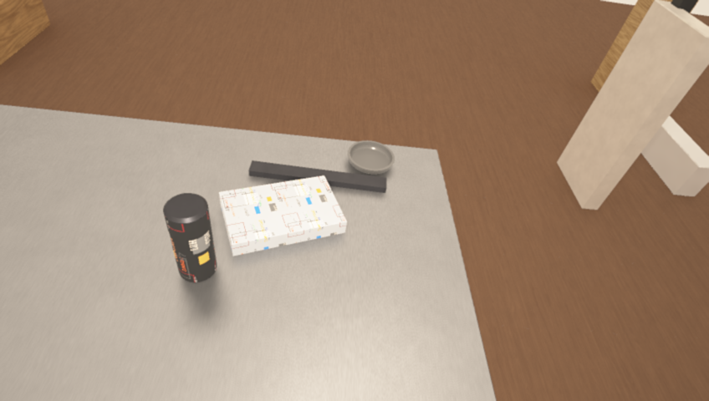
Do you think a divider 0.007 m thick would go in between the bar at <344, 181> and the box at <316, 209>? No.
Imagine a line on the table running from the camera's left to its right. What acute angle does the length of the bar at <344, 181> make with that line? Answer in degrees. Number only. 2
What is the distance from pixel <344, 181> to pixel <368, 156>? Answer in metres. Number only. 0.106
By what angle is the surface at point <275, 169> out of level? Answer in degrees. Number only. 1
